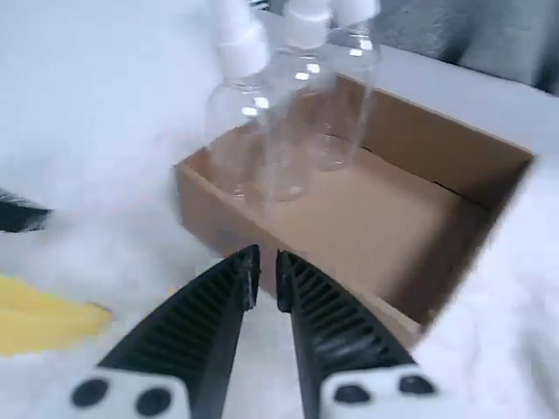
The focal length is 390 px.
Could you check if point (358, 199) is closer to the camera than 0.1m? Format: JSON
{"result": false}

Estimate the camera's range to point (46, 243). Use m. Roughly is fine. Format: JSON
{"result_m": 0.23}

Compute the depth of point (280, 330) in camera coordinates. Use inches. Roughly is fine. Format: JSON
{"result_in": 8}

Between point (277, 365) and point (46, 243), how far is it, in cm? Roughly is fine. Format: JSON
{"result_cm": 15}

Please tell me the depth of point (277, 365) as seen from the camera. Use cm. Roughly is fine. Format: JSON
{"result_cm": 19}

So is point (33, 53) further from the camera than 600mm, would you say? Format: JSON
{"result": false}

